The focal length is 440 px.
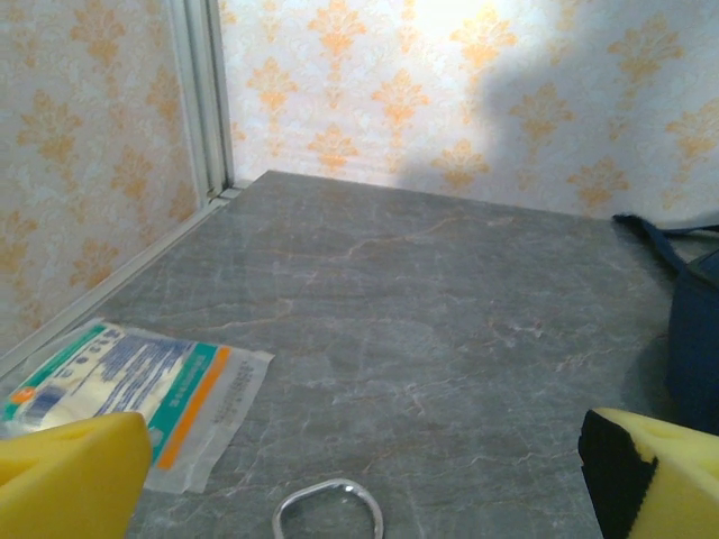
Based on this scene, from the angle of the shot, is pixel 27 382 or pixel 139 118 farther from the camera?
pixel 139 118

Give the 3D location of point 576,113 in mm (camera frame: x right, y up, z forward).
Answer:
(218, 153, 428)

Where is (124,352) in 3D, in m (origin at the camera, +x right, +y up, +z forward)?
(-0.137, -0.049, 0.262)

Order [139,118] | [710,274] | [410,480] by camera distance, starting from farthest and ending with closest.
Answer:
[139,118], [710,274], [410,480]

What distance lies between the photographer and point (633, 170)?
17.29 inches

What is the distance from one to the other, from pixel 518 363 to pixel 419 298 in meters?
0.086

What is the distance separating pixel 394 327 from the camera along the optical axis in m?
0.302

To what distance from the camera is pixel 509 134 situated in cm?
45.3

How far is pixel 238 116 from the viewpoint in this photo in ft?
1.702

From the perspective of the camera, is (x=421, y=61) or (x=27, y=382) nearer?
(x=27, y=382)

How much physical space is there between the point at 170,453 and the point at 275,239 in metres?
0.219

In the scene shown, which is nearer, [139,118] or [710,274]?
[710,274]

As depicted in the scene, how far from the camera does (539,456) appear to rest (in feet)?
0.731

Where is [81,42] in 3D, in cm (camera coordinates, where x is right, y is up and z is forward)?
(-21.3, 17.9, 34.2)

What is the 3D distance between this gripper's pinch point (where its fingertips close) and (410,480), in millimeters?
135

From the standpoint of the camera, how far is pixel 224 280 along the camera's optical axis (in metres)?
0.341

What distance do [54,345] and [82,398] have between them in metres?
0.051

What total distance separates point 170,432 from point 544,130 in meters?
0.424

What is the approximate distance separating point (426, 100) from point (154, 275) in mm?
315

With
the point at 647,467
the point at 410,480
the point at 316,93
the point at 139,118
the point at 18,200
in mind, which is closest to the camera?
the point at 647,467

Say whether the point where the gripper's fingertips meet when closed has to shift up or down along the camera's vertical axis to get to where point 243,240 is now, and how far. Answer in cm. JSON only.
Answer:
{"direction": "up", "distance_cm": 6.1}

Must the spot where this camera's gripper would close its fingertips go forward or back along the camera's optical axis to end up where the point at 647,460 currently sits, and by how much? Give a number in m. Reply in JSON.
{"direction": "back", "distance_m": 0.022}

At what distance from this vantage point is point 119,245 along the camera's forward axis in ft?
1.371

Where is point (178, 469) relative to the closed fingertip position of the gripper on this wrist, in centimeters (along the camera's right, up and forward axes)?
(-8.4, -5.9, 11.3)

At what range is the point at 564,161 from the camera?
1.483 feet

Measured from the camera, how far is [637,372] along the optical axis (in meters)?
0.275

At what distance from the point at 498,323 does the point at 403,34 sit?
30.1 cm
